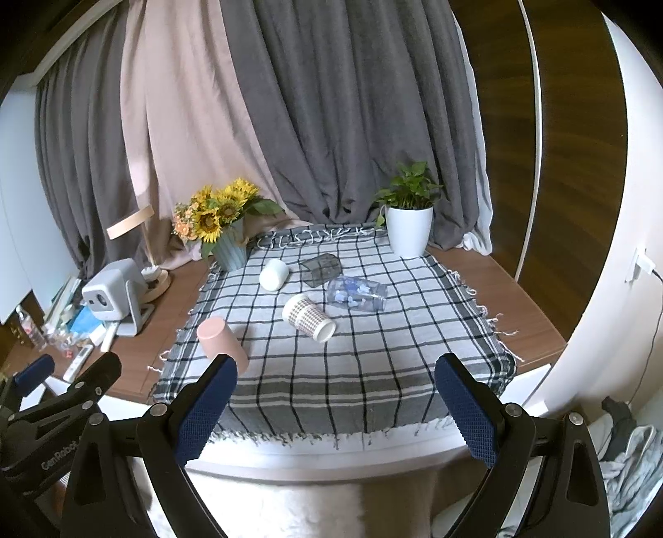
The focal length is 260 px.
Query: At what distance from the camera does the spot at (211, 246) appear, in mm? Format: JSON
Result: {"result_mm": 633}
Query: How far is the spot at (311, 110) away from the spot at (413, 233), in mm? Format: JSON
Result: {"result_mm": 471}
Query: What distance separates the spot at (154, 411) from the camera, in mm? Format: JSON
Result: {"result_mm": 62}
